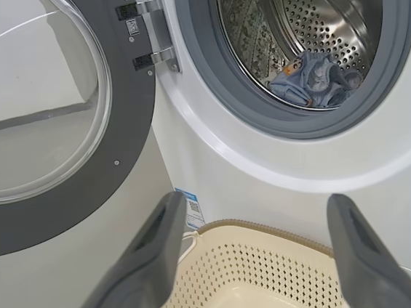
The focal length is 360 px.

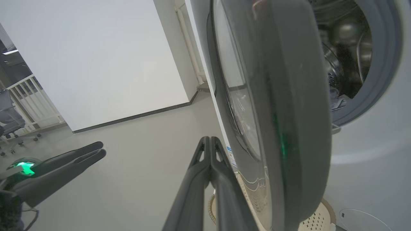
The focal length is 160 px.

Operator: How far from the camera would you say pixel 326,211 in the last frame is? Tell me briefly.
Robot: It's 343 millimetres away.
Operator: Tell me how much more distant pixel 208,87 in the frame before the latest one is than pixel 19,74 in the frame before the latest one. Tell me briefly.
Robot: by 116 millimetres
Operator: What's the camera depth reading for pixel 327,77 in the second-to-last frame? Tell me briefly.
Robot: Looks like 545 millimetres.
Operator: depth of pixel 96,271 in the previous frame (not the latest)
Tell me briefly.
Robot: I'd say 770 millimetres.
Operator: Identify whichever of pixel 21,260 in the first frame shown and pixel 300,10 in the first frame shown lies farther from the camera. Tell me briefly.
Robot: Pixel 21,260 in the first frame shown.
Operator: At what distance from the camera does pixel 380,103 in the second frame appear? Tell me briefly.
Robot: The depth is 227 millimetres.
